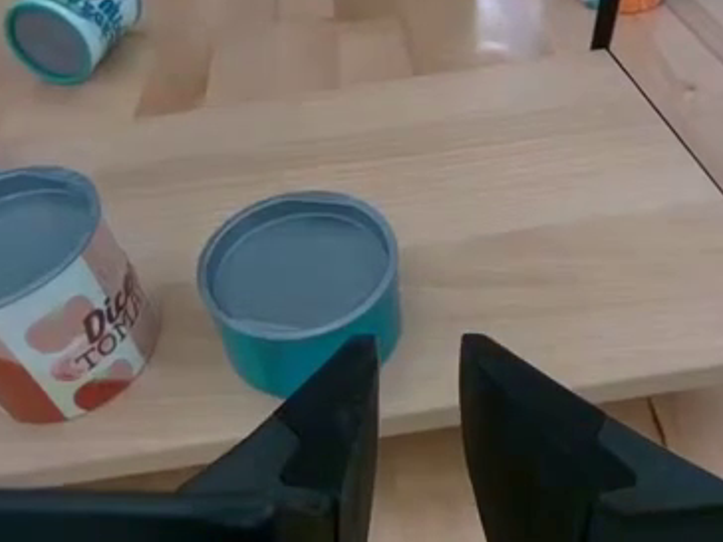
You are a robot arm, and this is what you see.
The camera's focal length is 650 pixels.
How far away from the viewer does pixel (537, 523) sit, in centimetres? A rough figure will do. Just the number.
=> 7
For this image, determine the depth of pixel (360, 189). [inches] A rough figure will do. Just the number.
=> 11
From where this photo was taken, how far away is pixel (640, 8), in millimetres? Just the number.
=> 451
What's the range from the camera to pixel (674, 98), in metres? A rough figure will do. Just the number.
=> 0.38
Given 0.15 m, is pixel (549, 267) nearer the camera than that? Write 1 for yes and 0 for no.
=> 0
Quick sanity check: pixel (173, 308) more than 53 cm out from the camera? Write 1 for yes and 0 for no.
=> 0
